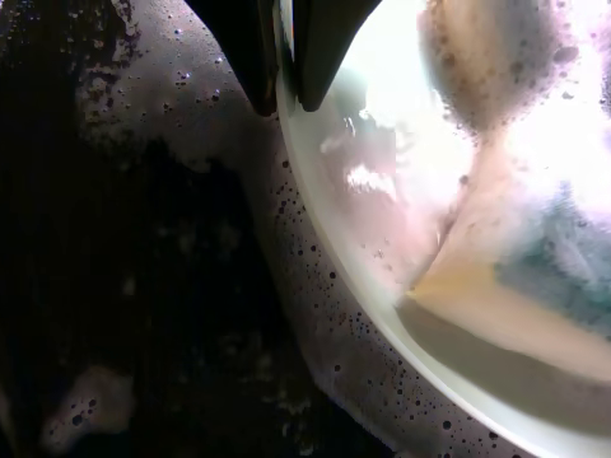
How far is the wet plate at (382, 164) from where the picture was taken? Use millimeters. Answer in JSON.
{"value_mm": 105}
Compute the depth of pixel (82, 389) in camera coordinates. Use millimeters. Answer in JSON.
{"value_mm": 90}
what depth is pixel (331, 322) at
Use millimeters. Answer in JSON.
{"value_mm": 98}
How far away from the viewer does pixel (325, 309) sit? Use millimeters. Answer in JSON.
{"value_mm": 99}
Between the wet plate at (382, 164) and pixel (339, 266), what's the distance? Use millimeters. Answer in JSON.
{"value_mm": 28}
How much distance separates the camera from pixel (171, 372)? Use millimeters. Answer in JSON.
{"value_mm": 92}
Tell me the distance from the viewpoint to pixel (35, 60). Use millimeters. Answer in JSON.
{"value_mm": 100}
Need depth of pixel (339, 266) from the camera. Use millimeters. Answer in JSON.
{"value_mm": 101}
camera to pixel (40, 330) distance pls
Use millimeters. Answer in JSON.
{"value_mm": 91}
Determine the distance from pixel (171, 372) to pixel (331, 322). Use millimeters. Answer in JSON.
{"value_mm": 38}
